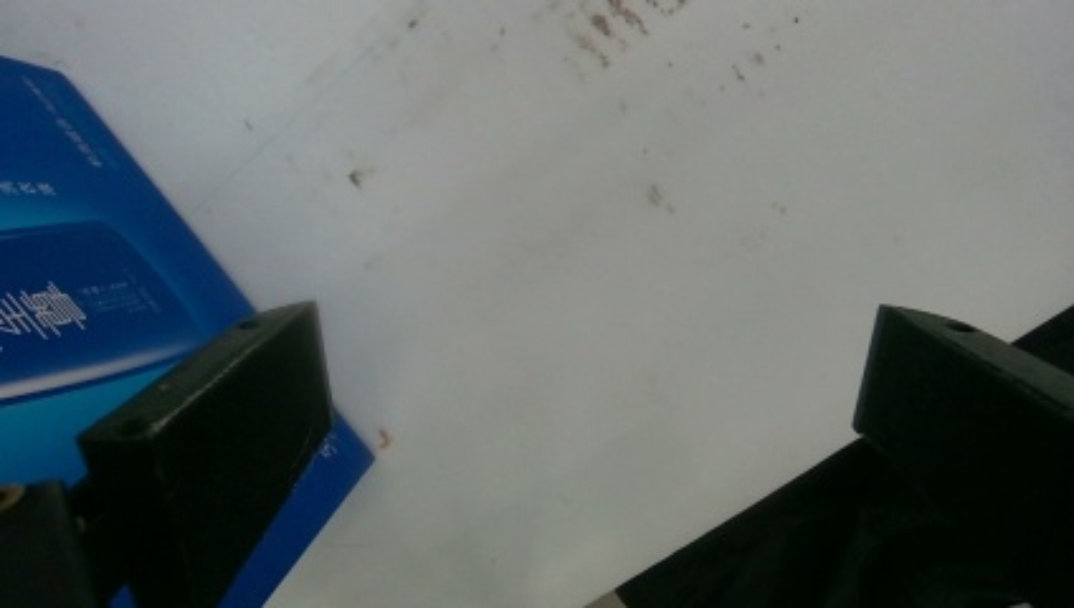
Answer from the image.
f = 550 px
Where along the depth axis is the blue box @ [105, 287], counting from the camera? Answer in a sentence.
Seen from the camera, the blue box @ [105, 287] lies at a depth of 0.208 m.
